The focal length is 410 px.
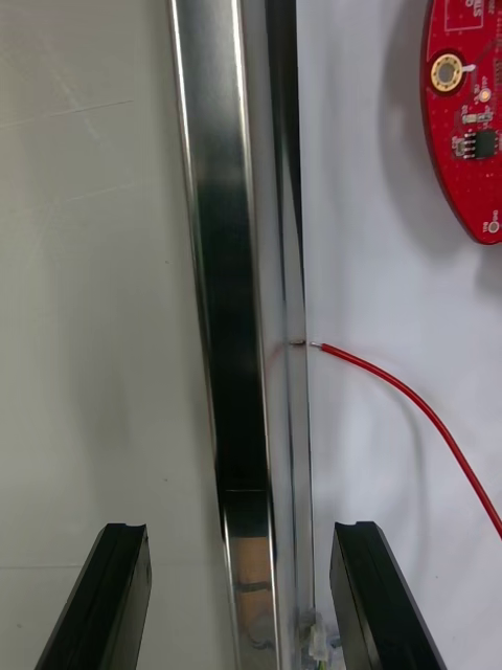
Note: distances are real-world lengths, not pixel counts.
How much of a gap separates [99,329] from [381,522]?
100 mm

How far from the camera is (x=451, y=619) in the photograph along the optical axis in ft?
0.44

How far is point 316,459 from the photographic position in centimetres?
11.8

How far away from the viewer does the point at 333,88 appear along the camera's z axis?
0.09 metres

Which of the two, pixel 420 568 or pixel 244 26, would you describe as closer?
pixel 244 26

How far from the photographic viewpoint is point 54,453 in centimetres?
12.5

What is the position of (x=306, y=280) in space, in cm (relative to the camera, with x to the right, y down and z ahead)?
(1.6, -1.4, 10.2)

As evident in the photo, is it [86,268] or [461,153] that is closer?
[461,153]

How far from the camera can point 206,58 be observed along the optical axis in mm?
66

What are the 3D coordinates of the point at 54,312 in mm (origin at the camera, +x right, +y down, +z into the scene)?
(-51, -6, 111)

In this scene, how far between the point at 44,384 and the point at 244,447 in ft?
0.22

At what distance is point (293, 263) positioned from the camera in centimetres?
10.0

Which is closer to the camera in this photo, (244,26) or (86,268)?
(244,26)

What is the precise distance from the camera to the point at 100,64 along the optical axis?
0.09m

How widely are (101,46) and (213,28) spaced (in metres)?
0.04

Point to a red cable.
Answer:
(419, 403)

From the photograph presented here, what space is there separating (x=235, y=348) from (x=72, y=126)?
6.8 cm

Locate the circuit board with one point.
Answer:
(464,116)

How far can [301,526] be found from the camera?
0.12 metres
